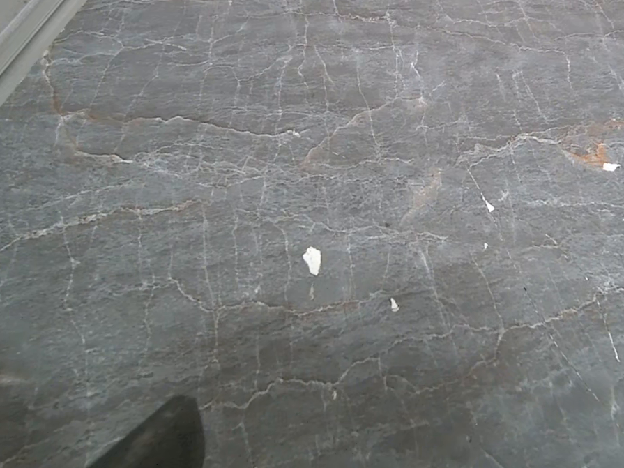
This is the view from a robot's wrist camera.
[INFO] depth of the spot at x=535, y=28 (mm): 218
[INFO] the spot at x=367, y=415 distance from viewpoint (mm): 155
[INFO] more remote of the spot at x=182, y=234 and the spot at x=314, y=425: spot at x=182, y=234
